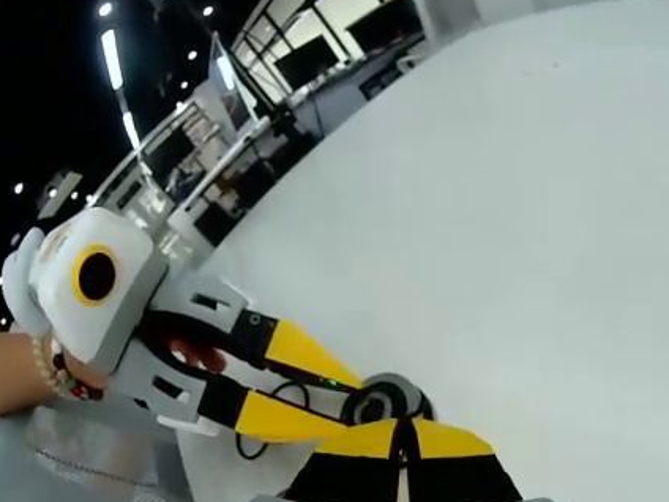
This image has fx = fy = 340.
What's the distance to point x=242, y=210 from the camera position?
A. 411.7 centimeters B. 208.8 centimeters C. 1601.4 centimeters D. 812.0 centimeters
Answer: A. 411.7 centimeters
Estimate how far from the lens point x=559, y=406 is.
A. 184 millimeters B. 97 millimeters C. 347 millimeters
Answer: B. 97 millimeters
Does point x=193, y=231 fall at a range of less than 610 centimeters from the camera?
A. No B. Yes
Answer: B. Yes
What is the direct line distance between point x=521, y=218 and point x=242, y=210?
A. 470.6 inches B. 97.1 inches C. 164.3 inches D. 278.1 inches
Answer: C. 164.3 inches
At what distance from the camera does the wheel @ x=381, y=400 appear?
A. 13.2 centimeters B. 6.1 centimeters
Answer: A. 13.2 centimeters
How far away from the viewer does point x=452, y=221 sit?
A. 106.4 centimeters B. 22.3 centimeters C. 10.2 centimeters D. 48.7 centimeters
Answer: B. 22.3 centimeters
